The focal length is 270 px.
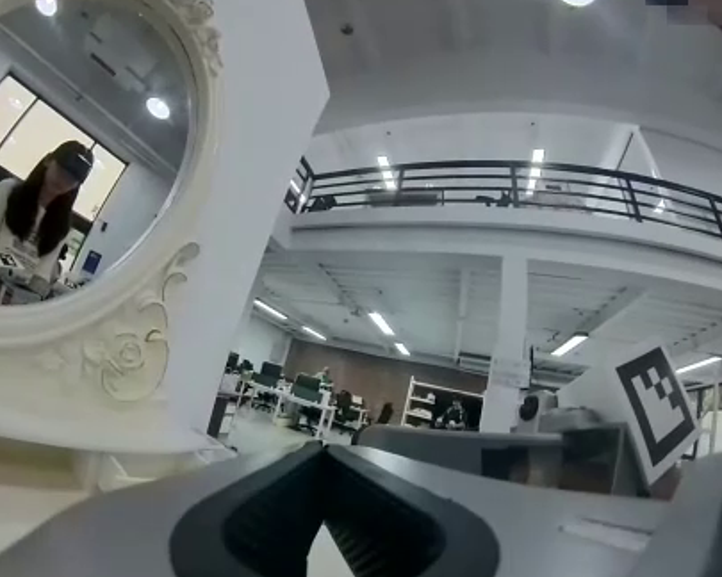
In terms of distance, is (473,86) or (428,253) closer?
(428,253)

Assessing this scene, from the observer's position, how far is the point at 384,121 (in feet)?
14.433

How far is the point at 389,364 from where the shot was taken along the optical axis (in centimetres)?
533.7

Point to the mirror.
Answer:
(22, 146)

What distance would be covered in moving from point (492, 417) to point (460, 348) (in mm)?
3227

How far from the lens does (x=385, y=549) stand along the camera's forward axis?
6.1cm

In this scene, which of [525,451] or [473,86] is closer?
[525,451]

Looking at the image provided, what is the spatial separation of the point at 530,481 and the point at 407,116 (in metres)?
5.190

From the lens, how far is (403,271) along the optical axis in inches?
136.24

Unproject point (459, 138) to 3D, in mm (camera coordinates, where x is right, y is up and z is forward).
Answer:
(1770, 2680, 4462)

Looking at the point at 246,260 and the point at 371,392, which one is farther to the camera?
the point at 371,392

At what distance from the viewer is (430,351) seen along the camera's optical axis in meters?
5.353

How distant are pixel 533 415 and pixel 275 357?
213.30 inches

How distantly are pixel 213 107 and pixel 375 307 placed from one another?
415.4 cm

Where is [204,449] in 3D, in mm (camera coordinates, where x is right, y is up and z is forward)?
(-270, -281, 370)

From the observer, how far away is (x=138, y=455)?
24.1cm

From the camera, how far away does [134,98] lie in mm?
330

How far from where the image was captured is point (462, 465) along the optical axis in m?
0.113
